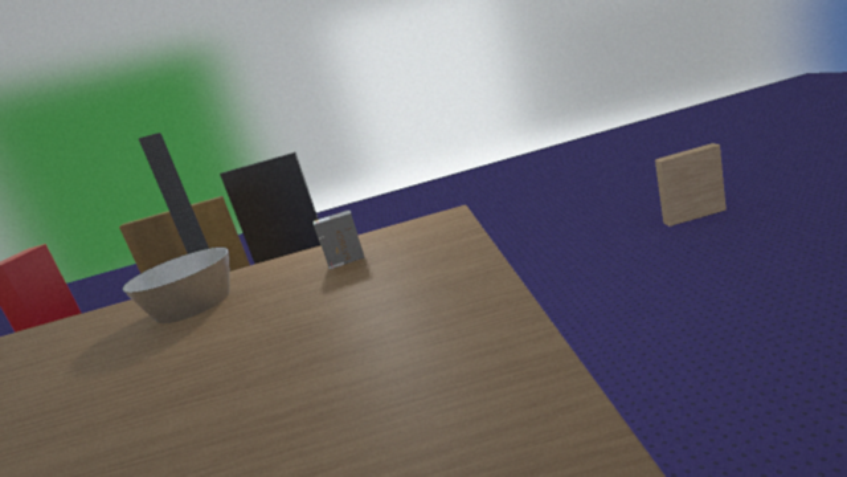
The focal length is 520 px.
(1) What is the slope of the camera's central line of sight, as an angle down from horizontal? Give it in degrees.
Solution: 17
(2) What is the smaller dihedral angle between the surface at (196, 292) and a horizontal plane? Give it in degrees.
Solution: 71
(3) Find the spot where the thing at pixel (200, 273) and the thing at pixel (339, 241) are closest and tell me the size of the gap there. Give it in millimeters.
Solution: 159
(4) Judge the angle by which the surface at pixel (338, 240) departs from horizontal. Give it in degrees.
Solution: 90
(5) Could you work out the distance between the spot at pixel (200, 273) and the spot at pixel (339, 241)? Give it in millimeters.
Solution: 227
